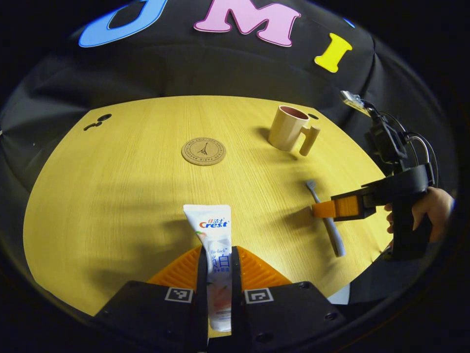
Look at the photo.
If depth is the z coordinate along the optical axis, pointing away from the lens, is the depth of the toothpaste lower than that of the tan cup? Yes
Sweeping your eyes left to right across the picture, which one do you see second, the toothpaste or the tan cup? The tan cup
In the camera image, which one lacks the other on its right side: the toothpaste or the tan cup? The tan cup
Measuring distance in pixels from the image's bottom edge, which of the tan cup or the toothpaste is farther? The tan cup
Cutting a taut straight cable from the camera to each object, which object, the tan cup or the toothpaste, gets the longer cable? The tan cup
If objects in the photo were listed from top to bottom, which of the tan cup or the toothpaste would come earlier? The tan cup
